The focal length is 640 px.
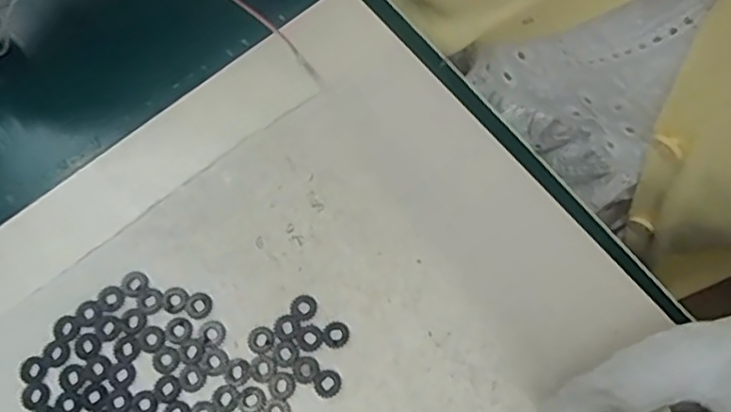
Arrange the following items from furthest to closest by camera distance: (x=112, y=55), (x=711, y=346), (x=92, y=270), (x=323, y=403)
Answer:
(x=112, y=55)
(x=92, y=270)
(x=323, y=403)
(x=711, y=346)

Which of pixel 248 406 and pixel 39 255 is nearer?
pixel 248 406

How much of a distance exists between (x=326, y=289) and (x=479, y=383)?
2.80 inches

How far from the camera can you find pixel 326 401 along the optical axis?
0.811 ft

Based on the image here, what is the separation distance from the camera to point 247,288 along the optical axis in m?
0.264

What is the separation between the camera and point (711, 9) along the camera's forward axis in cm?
19.8

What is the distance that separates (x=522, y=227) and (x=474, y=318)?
43 mm

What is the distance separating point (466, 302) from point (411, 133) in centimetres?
7.6

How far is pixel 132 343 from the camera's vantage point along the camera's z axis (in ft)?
0.852

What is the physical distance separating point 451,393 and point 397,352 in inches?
1.04

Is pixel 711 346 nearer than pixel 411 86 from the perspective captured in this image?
Yes

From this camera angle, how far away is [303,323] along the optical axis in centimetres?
25.7

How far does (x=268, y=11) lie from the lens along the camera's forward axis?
310mm

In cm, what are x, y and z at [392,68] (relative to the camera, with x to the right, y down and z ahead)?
(1.2, -6.1, 28.5)

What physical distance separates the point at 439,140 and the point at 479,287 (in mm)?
65

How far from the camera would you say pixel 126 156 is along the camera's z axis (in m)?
0.287

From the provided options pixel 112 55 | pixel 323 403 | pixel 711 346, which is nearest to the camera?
pixel 711 346

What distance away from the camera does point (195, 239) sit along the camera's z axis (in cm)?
27.4

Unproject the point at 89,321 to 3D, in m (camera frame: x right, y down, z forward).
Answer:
(-0.111, 0.046, 0.264)

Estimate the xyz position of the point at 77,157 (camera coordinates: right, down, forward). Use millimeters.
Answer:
(-126, -21, 289)

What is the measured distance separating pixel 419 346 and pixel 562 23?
133 mm

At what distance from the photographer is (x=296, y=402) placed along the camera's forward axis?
24.8 centimetres
